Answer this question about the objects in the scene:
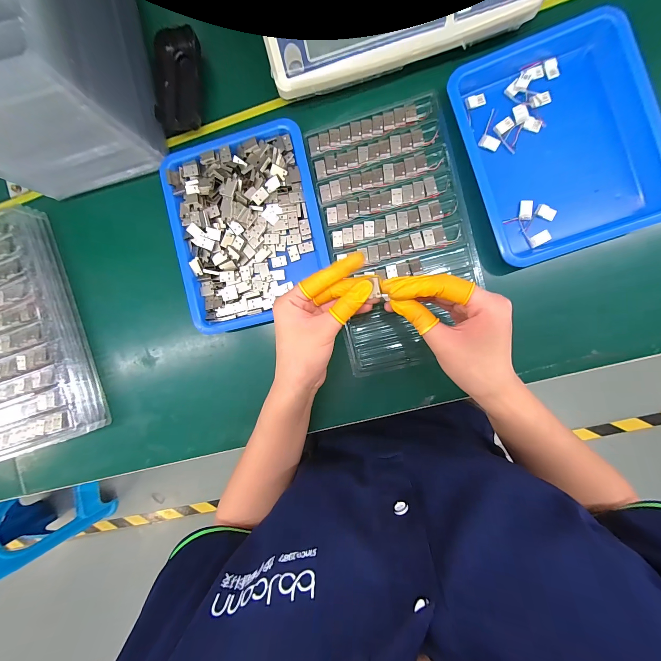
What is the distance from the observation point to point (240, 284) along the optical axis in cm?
33.8

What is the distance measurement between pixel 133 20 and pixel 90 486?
1.500 m

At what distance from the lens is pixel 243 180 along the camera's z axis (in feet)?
1.053

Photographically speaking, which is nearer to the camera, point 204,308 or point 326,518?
point 326,518

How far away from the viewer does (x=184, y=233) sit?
0.337 m

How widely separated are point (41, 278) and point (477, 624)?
52.4 cm

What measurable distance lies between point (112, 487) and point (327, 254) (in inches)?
61.44

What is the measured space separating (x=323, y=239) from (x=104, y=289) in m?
0.318

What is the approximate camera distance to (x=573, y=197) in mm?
306

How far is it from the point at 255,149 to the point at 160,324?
0.826 feet

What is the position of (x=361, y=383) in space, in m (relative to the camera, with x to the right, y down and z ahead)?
(0.036, 0.062, 0.336)

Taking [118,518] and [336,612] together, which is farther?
[118,518]

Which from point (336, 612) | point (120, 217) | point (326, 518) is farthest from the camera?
point (120, 217)

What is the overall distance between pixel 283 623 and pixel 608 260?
427mm

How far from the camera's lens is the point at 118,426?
386 millimetres

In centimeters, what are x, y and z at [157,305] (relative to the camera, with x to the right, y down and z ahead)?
(-23.8, -3.4, 38.9)

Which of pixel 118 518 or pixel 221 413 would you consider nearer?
pixel 221 413

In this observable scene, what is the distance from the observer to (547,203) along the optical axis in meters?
0.309

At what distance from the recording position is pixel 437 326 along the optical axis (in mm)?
232

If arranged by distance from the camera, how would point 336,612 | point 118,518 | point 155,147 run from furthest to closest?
point 118,518 → point 155,147 → point 336,612

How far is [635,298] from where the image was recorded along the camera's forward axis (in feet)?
0.985

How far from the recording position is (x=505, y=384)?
0.221 meters

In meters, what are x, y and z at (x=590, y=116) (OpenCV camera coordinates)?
(0.273, -0.225, 0.297)
